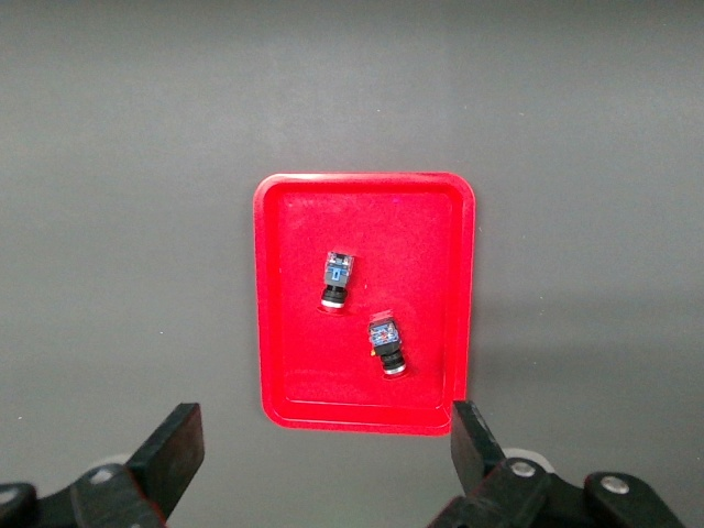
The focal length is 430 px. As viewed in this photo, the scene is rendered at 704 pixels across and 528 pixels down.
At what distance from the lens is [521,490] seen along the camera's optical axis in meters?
0.097

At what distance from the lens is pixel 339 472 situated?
605mm

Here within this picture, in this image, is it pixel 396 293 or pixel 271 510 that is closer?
pixel 396 293

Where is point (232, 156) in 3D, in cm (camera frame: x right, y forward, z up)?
(-15.7, 54.4, 14.3)

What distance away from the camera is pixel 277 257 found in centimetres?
55.6

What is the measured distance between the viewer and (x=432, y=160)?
51.9 centimetres

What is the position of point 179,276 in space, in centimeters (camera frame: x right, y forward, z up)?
(-23.9, 57.9, -1.1)

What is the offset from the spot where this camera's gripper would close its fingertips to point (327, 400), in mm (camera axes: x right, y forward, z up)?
(-28, 422, -120)

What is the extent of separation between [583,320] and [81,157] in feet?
2.253

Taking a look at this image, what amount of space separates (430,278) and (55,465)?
2.099ft

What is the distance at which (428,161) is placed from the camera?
52.0 cm

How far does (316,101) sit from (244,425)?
1.478 feet

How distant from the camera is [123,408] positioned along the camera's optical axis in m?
0.623

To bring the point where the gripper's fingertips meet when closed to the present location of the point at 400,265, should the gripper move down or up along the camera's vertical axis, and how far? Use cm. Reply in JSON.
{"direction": "up", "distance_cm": 6.6}

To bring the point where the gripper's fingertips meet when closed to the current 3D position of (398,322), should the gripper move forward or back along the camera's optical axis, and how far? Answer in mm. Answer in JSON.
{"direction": "forward", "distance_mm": 393}

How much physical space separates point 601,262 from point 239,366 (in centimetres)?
49.0

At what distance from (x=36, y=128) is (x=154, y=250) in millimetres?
223

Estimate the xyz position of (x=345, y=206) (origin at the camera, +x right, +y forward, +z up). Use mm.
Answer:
(-12, 538, 79)

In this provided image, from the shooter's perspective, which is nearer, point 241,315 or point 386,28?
point 386,28

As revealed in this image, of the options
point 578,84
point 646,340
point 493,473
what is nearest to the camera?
point 493,473

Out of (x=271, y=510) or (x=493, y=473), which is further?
(x=271, y=510)

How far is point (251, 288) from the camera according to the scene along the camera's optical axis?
571 millimetres

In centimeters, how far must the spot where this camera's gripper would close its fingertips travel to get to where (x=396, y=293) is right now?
39.3

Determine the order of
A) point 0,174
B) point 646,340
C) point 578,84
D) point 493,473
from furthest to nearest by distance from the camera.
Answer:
point 0,174, point 646,340, point 578,84, point 493,473

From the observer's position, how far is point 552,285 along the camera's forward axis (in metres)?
0.530

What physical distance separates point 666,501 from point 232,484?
597 mm

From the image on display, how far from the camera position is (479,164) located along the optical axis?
1.688ft
